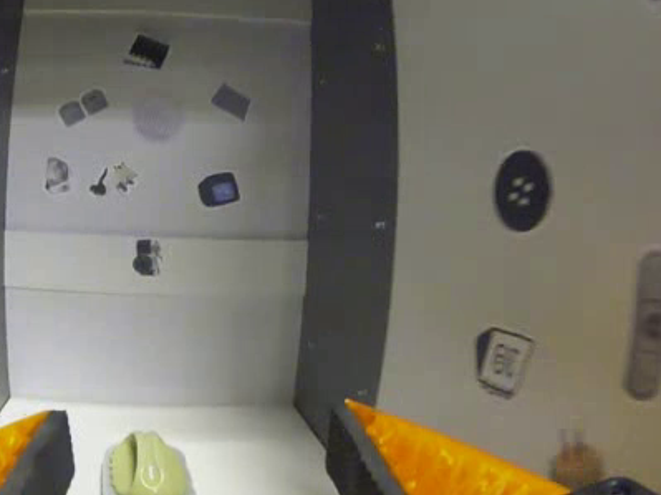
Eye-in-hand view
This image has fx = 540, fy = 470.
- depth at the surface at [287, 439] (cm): 53.4
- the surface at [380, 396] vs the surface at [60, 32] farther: surface at [60, 32]
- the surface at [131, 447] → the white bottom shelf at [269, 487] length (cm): 12.3
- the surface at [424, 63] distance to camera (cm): 35.5
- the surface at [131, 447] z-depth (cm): 41.3
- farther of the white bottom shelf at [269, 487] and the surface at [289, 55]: surface at [289, 55]
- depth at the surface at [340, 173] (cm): 51.8
